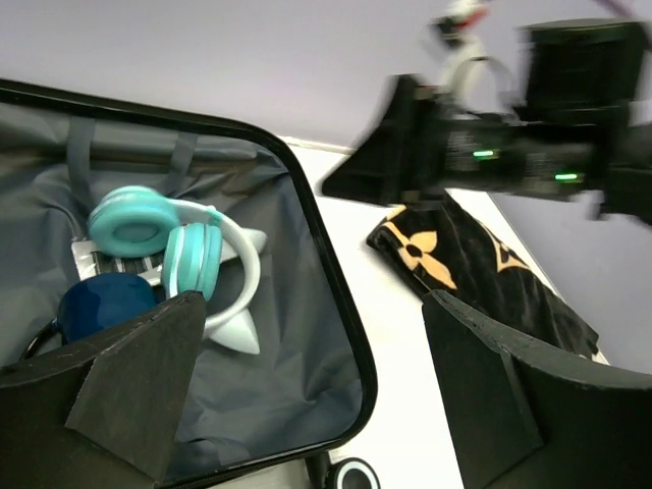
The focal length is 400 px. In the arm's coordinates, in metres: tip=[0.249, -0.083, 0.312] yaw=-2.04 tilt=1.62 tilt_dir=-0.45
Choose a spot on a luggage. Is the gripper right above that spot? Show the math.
Luggage: pixel (283, 402)
Where the gripper would land: (206, 451)
Error right in the picture ≈ 0.078 m
Error up in the picture ≈ 0.073 m
Picture right, in the arm's axes = (cos(yaw), sin(yaw)) = (cos(-2.04), sin(-2.04)) = (-0.452, -0.892)
Picture up, in the arm's axes = (-sin(yaw), cos(yaw)) = (0.892, -0.452)
Move = error right * picture right + error up * picture up = 0.078 * (-0.452, -0.892) + 0.073 * (0.892, -0.452) = (0.030, -0.103) m
Target = tip + move = (0.249, -0.083) + (0.030, -0.103) = (0.279, -0.186) m
Distance to move = sqrt(0.030^2 + (-0.103)^2) = 0.107 m
Lined up (within 0.02 m)? 0.107 >= 0.02, so no
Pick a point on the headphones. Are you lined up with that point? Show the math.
Headphones: pixel (134, 223)
Where the gripper would land: (206, 451)
Error right in the picture ≈ -0.112 m
Error up in the picture ≈ 0.205 m
Picture right, in the arm's axes = (cos(yaw), sin(yaw)) = (cos(-2.04), sin(-2.04)) = (-0.452, -0.892)
Picture up, in the arm's axes = (-sin(yaw), cos(yaw)) = (0.892, -0.452)
Move = error right * picture right + error up * picture up = -0.112 * (-0.452, -0.892) + 0.205 * (0.892, -0.452) = (0.233, 0.007) m
Target = tip + move = (0.249, -0.083) + (0.233, 0.007) = (0.482, -0.076) m
Distance to move = sqrt(0.233^2 + 0.007^2) = 0.233 m
Lined up (within 0.02 m)? 0.233 >= 0.02, so no
